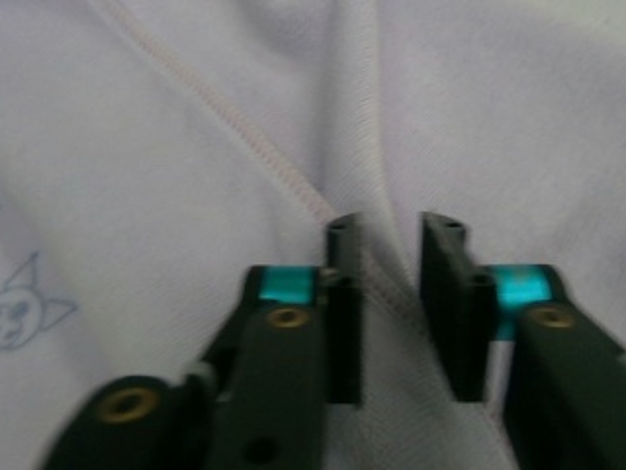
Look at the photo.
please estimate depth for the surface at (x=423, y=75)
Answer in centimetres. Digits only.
15.9
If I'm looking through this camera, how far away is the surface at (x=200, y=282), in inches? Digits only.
4.8
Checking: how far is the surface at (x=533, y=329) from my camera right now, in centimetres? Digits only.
6.3
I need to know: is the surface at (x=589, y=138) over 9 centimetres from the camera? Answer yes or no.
yes
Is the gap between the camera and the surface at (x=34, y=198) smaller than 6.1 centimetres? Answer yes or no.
no
